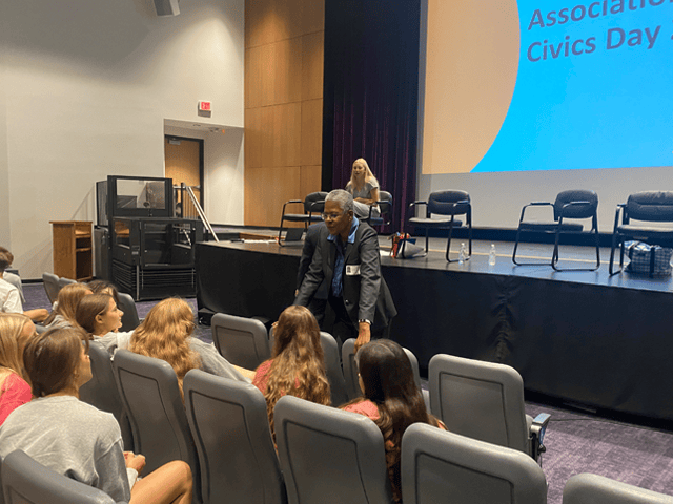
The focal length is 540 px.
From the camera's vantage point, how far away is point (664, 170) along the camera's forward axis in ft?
20.4

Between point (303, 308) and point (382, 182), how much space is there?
7.33 meters

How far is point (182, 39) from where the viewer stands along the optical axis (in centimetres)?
1050

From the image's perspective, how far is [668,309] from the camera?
3.29 m

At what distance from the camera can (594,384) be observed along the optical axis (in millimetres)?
3564

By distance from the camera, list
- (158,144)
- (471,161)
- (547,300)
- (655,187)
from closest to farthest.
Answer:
(547,300) → (655,187) → (471,161) → (158,144)

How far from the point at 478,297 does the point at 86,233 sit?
299 inches

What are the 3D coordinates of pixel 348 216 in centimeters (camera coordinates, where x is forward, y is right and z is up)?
(299, 7, 19)

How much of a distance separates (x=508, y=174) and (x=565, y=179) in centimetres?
85

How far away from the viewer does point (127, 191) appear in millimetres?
9055

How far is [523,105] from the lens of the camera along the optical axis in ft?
23.2

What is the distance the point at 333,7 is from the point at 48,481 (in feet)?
33.4

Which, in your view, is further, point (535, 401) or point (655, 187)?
point (655, 187)

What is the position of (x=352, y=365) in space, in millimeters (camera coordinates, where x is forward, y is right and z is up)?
(2520, 76, -532)

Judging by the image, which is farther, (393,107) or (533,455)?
(393,107)

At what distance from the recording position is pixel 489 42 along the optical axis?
754 cm

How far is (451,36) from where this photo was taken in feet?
26.7

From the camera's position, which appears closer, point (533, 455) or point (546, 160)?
point (533, 455)

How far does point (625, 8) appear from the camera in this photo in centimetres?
606

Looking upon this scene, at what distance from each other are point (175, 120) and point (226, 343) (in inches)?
332

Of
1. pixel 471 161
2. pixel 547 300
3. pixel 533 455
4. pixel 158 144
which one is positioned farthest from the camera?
pixel 158 144

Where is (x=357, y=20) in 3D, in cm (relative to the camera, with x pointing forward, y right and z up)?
(963, 36, 413)

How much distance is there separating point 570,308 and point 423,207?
5563 millimetres
